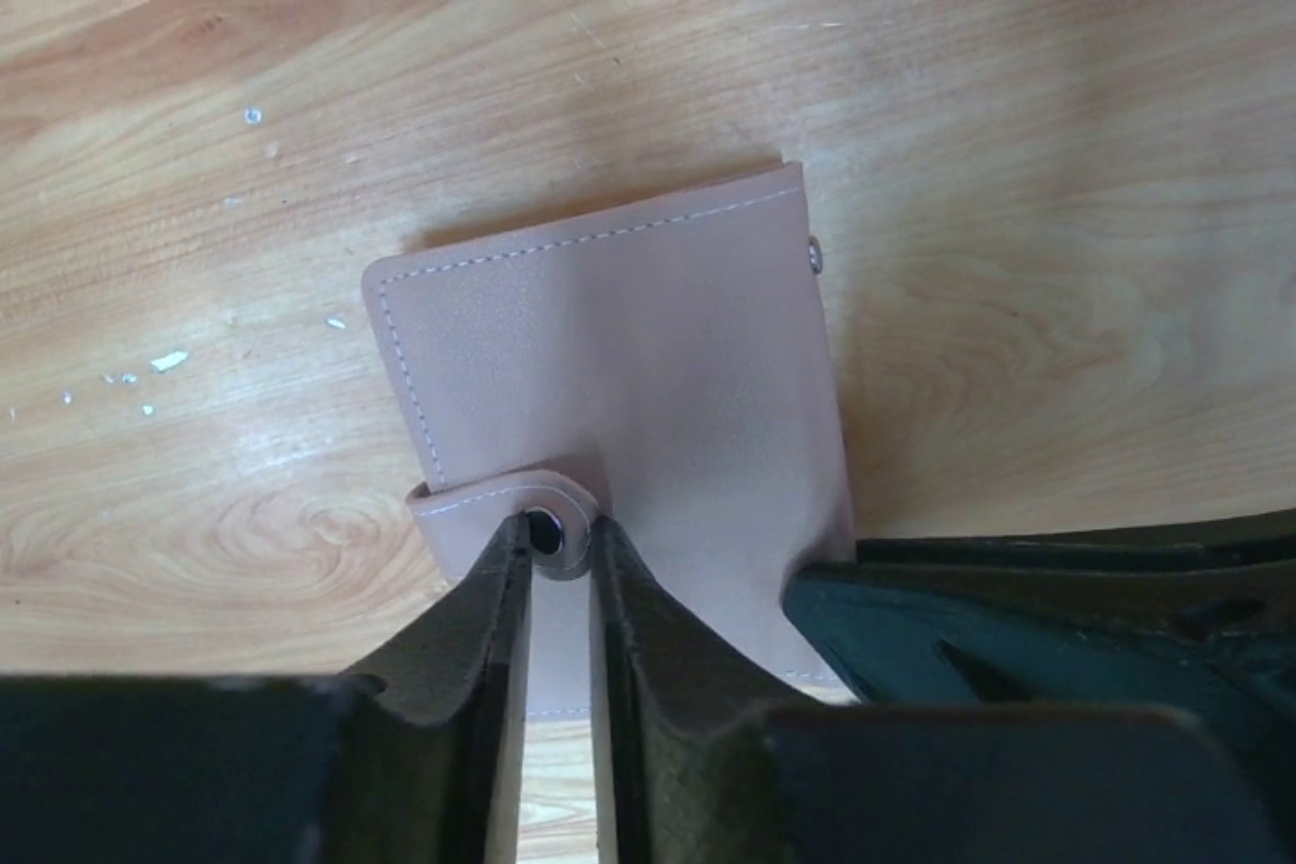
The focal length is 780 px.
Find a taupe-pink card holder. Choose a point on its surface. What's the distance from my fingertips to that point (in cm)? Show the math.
Where the fingertips would meet: at (561, 533), depth ≈ 14.9 cm
Taupe-pink card holder: at (604, 351), depth ≈ 13.7 cm
Ahead = object depth - fingertip depth = 13.7 - 14.9 = -1.2 cm
Right of the fingertips ≈ 0.8 cm
Down from the fingertips ≈ -3.3 cm
Straight-line distance = √(ahead² + right² + down²) = √((-1.2)² + 0.8² + (-3.3)²) = 3.6 cm
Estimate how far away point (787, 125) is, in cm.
13.5
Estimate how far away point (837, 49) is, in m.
0.129
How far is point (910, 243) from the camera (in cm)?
14.0
